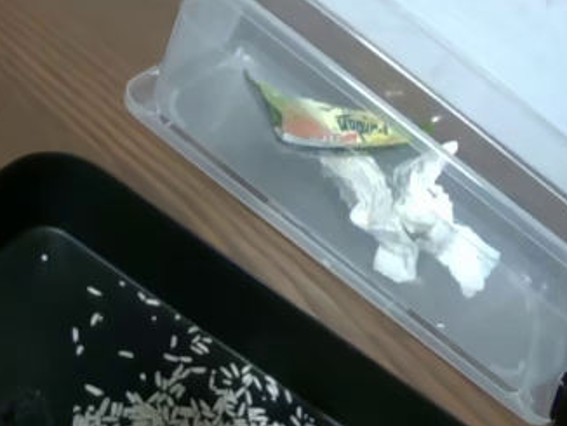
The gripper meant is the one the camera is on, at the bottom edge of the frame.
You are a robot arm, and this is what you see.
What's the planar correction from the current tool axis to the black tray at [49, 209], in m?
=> left 0.113, down 0.038
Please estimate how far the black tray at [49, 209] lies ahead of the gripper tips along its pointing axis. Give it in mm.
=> 159
